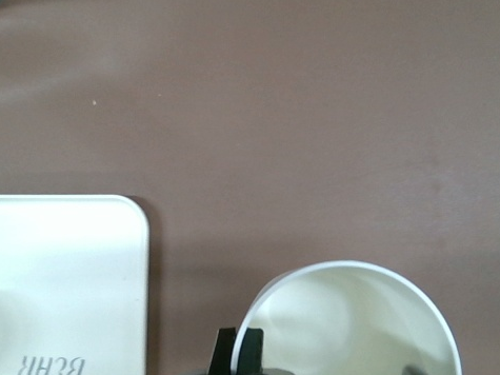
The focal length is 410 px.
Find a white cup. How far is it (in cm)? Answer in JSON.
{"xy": [348, 323], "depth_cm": 19.4}
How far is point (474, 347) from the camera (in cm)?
32.6
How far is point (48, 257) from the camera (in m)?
0.377
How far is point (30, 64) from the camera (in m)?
0.396
